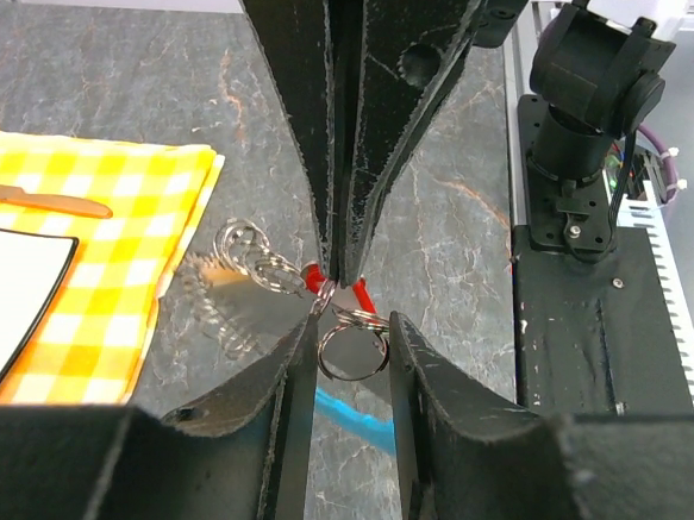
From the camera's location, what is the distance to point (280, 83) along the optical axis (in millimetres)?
99

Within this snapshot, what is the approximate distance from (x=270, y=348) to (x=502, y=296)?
18.5 centimetres

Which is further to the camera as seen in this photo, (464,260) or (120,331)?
(464,260)

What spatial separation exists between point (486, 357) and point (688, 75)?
43.0 cm

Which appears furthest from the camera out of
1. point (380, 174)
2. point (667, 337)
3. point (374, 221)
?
point (667, 337)

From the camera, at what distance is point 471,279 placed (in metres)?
0.378

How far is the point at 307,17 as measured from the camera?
86 mm

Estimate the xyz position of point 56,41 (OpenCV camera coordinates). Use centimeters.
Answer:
(-37.3, -28.2, 60.7)

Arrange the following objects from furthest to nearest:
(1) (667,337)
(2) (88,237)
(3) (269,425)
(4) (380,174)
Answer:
(2) (88,237), (1) (667,337), (4) (380,174), (3) (269,425)

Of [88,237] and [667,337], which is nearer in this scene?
[667,337]

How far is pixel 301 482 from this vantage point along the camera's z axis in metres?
0.112

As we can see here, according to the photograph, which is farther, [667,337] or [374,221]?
[667,337]

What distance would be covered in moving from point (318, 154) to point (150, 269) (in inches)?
12.07

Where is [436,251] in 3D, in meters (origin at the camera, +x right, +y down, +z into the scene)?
(0.076, -0.007, 0.394)

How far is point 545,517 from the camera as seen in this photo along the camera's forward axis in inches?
1.43

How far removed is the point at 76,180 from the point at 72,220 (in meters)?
0.050

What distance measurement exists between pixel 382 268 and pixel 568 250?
15.4 centimetres

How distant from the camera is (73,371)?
1.117 feet

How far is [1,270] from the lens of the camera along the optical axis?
0.382 meters

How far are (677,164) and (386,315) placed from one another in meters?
0.325

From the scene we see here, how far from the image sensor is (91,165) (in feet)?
1.518

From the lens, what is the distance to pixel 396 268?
15.21 inches

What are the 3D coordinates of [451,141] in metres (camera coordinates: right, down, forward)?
(0.106, -0.120, 0.469)
